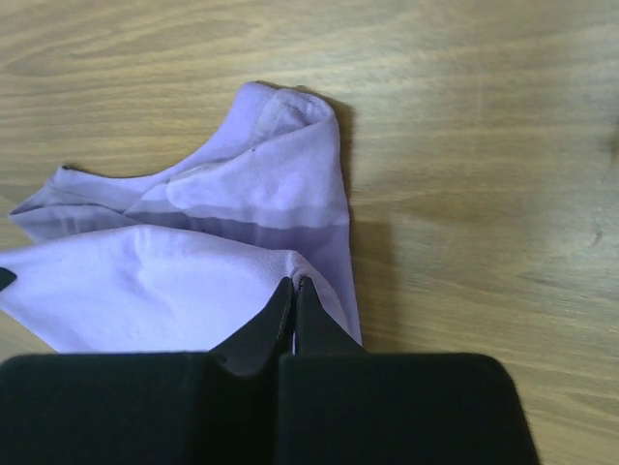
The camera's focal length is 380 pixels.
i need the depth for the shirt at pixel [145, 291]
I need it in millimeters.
228 millimeters
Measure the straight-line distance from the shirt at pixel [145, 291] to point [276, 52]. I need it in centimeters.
15.5 centimeters
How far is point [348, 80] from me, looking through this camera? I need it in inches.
6.2 inches
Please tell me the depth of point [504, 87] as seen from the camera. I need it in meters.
0.134 meters
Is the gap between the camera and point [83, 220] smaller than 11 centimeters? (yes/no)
no
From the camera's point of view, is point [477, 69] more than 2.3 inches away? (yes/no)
yes
